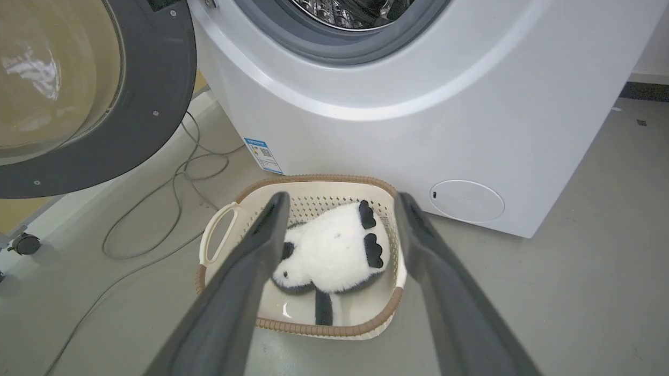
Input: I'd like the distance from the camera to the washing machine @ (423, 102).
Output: About 13.2 inches.
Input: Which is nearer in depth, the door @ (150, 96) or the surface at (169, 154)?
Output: The door @ (150, 96).
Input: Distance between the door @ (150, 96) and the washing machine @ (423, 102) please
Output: About 15.9 inches.
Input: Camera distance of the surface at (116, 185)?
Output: About 34.8 inches.
